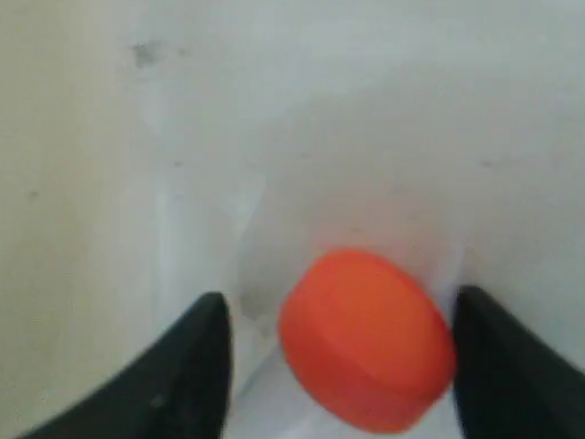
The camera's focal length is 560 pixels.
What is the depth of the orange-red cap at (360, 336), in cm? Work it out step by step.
Actual size ≈ 3.1 cm
Opposite edges: (300, 281), (432, 402)
Size in the image = √((432 - 300)² + (402 - 281)²) = 179 px
Depth = focal length × actual size / size in the image = 560 × 3.1 / 179 = 9.7 cm
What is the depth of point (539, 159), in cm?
10.0
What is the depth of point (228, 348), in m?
0.113
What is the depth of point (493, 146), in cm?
10.1
